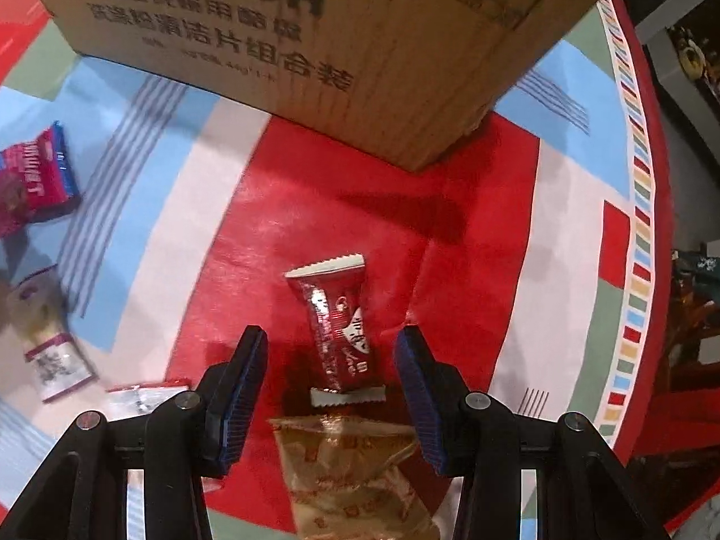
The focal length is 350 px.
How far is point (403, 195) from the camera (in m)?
0.173
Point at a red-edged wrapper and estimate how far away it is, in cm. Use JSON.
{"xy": [328, 285], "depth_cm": 14.7}
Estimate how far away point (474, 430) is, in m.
0.069
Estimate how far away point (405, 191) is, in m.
0.173
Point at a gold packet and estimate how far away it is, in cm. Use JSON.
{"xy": [356, 508], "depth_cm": 10.8}
